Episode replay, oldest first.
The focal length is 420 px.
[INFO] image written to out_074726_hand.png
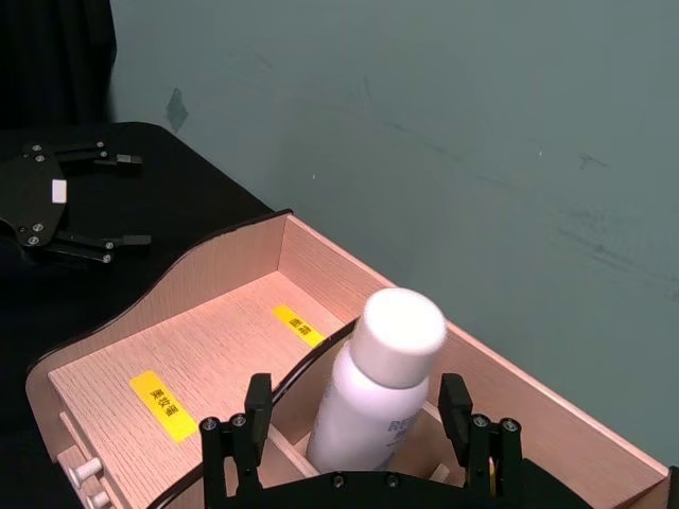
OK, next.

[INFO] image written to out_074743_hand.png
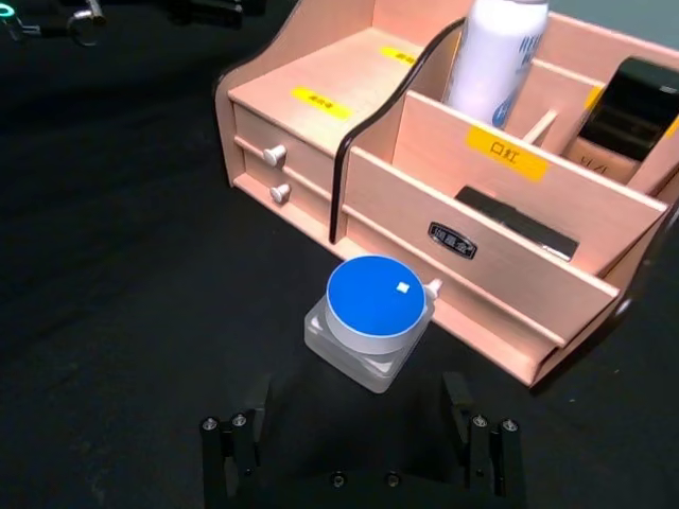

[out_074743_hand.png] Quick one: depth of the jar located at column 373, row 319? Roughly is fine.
0.22 metres.
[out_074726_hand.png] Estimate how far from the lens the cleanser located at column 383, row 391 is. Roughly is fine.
Close to 0.17 metres.
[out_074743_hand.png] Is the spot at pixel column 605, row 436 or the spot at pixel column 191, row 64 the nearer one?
The spot at pixel column 605, row 436, by the look of it.
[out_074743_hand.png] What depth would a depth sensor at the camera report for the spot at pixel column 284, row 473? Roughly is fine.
Depth: 0.22 metres.
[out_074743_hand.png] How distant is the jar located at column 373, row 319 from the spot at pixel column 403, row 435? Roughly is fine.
~0.07 metres
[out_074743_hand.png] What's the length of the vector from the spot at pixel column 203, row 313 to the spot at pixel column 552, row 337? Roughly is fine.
About 0.21 metres apart.
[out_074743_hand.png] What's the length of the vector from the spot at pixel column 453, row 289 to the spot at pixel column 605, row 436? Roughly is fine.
It comes to 0.12 metres.
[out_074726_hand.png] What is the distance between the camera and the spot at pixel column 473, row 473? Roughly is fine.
0.12 metres from the camera.
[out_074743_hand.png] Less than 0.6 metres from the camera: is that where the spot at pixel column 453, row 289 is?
Yep
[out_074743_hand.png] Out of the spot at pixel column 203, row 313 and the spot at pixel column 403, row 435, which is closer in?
The closer one is the spot at pixel column 403, row 435.
